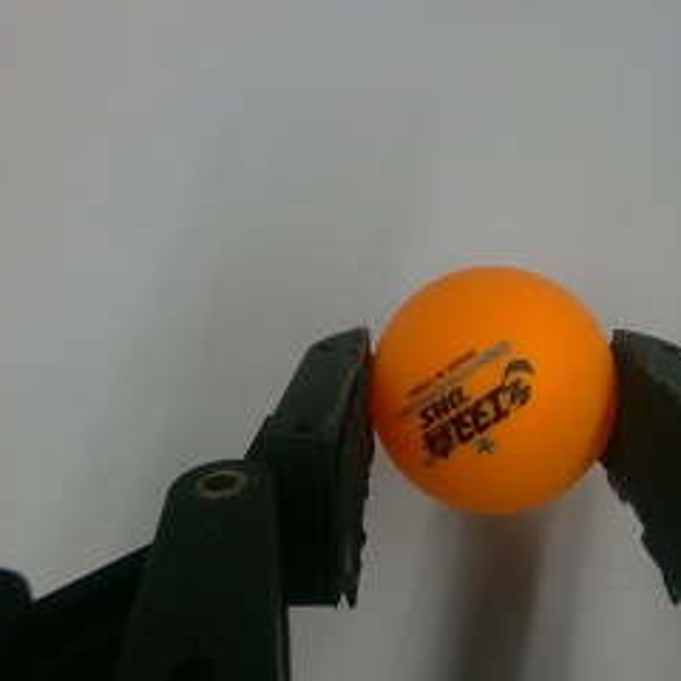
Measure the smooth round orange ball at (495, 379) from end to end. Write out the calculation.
Actual span ~ 3.3 cm
Opposite edges: (495, 268), (495, 515)
Apparent span = 515 - 268 = 247 px
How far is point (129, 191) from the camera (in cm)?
18.1
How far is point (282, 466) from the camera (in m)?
0.070
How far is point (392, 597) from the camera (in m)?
0.134
